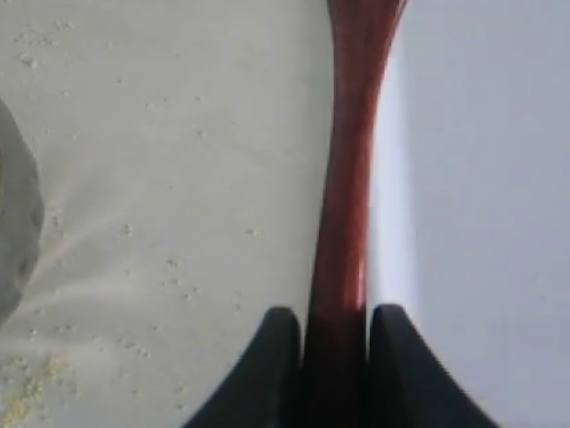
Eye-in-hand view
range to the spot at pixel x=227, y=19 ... 30.3 cm
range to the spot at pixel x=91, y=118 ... 29.9 cm
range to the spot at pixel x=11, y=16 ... 32.5 cm
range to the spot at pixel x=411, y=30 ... 28.2 cm
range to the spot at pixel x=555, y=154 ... 25.3 cm
